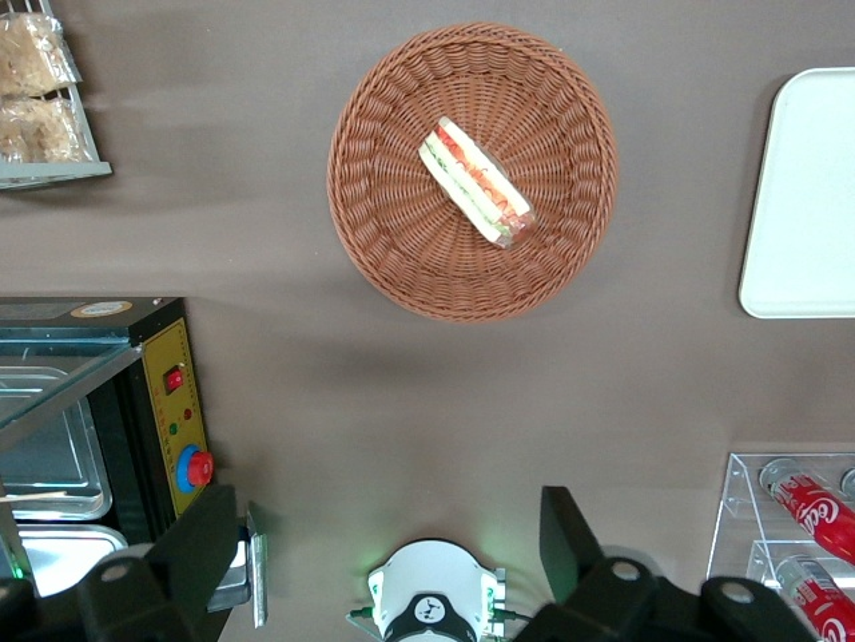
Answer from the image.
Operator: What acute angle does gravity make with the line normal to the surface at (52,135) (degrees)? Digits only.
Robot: 16
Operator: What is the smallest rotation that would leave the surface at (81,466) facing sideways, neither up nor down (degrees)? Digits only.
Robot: 85
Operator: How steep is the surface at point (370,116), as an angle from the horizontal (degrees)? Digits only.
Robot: 60
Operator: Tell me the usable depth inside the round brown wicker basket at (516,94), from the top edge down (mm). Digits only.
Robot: 47
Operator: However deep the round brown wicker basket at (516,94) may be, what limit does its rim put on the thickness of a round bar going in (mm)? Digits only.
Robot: 275
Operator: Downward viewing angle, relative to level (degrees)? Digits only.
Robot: 71
